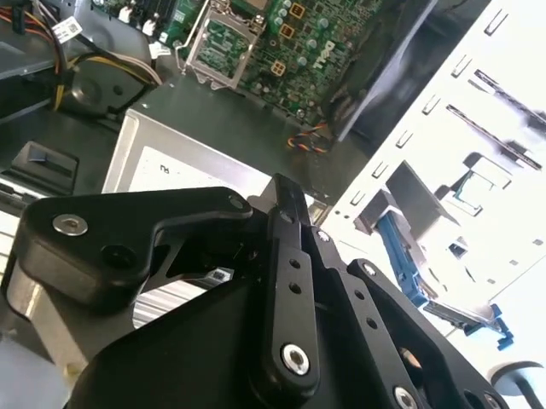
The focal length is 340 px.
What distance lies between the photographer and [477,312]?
0.299m

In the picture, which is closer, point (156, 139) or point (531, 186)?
point (156, 139)

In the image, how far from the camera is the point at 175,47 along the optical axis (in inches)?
12.03

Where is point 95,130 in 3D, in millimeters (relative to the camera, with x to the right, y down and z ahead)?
(-180, -75, 341)

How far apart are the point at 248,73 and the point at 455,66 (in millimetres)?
200

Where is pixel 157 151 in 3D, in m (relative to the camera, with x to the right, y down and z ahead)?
(-0.073, -0.033, 0.213)

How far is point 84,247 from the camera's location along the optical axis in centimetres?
6.8

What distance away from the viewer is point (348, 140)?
26.6cm

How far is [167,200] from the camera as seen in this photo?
95 millimetres

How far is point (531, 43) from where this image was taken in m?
0.314

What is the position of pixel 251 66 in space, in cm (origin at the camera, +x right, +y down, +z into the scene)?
(-2.0, -13.1, 31.9)

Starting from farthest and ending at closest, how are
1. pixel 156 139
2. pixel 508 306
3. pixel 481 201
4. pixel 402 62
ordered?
pixel 508 306, pixel 481 201, pixel 156 139, pixel 402 62

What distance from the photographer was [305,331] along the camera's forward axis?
0.069 metres

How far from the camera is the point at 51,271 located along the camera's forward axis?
65mm

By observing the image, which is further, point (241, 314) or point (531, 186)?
point (531, 186)

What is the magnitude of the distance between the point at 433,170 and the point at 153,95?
0.303m

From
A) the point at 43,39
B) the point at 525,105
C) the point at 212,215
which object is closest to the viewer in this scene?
the point at 212,215

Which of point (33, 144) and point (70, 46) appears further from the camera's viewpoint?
point (70, 46)

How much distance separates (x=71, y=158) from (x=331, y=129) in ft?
0.569

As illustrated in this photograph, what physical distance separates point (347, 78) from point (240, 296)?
21.5 centimetres

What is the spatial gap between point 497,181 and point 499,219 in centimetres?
7.1

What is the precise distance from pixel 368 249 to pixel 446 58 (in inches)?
11.95

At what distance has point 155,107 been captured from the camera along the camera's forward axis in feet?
0.713
